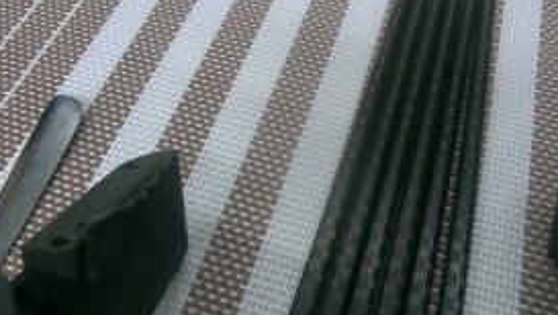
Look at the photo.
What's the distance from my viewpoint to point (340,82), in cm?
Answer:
About 12.0 cm from the camera.
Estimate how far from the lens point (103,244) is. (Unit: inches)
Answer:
Approximately 2.5 in.
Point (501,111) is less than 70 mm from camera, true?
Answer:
No
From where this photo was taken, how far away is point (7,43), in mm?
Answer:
The depth is 136 mm.
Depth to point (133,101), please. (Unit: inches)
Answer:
The camera is 4.8 in from point (133,101).
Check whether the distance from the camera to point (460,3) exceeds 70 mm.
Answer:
Yes
